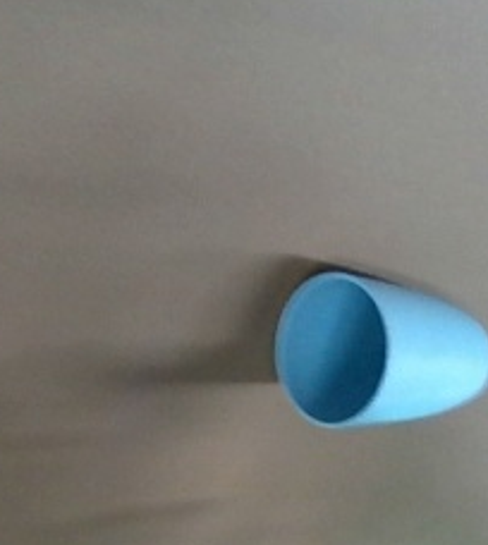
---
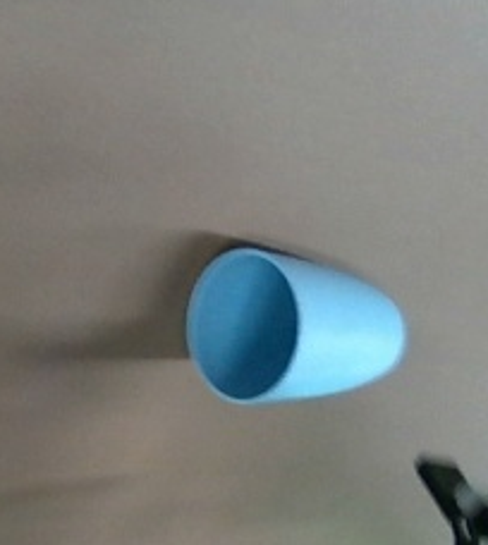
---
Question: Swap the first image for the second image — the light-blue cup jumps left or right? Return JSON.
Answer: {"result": "left"}

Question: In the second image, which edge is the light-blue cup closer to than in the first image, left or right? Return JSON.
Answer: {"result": "left"}

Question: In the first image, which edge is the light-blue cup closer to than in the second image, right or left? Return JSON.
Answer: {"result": "right"}

